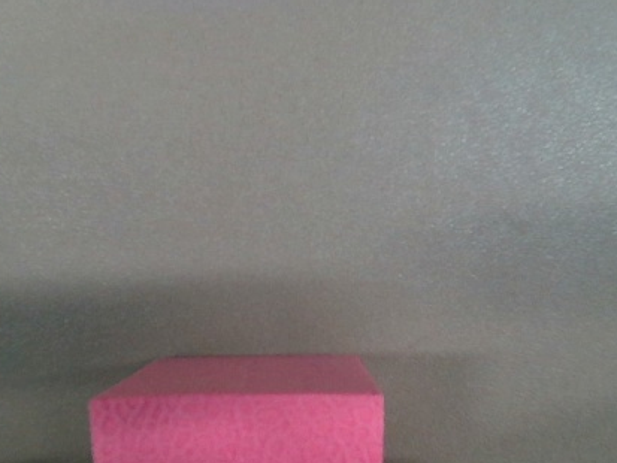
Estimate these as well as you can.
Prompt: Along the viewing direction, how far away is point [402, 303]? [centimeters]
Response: 16.8 cm

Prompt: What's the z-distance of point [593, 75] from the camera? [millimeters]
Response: 166 mm

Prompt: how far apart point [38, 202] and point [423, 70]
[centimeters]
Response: 12.0 cm

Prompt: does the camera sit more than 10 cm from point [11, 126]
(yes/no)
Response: Yes

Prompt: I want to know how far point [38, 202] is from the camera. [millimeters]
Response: 172 mm

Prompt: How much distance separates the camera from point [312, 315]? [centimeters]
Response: 16.9 cm

